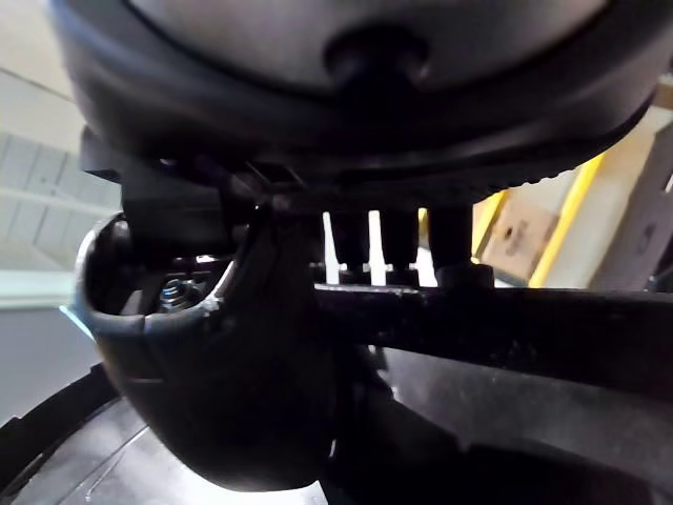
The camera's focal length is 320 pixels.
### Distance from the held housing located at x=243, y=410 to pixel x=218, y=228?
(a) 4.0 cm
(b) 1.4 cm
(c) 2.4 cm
(a)

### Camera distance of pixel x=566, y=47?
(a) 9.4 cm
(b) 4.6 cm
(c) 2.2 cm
(b)

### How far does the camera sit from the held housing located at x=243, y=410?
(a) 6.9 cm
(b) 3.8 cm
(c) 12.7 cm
(a)

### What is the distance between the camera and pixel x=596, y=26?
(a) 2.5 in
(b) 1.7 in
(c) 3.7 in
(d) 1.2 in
(b)

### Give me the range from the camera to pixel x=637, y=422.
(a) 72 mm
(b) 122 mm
(a)

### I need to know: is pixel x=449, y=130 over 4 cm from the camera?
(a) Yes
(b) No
(a)

